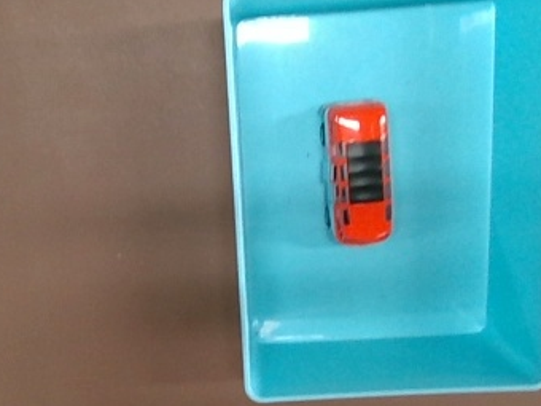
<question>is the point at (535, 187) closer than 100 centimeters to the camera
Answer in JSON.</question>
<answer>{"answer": true}</answer>
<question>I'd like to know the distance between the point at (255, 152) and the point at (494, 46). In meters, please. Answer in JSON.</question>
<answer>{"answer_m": 0.216}</answer>
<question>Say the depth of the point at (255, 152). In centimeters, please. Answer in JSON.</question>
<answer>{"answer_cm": 55.3}</answer>
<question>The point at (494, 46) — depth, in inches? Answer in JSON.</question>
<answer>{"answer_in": 21.7}</answer>
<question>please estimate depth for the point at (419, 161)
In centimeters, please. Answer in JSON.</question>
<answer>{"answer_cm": 56.5}</answer>
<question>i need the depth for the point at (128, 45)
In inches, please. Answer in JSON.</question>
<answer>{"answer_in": 20.9}</answer>
